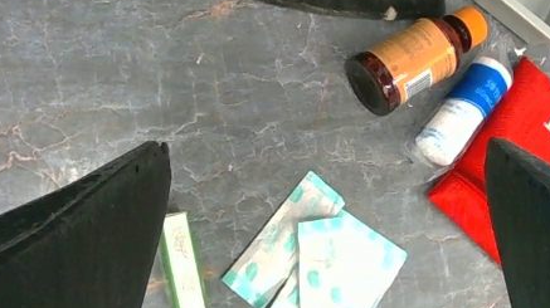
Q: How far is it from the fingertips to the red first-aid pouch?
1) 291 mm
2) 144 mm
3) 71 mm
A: 1) 291 mm
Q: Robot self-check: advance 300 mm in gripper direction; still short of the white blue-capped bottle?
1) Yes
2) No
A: 2) No
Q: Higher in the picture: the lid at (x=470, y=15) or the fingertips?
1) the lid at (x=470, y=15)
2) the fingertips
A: 1) the lid at (x=470, y=15)
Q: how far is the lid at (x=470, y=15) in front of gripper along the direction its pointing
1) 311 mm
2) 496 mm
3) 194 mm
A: 3) 194 mm
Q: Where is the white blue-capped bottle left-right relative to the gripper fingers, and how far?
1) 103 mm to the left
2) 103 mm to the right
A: 2) 103 mm to the right
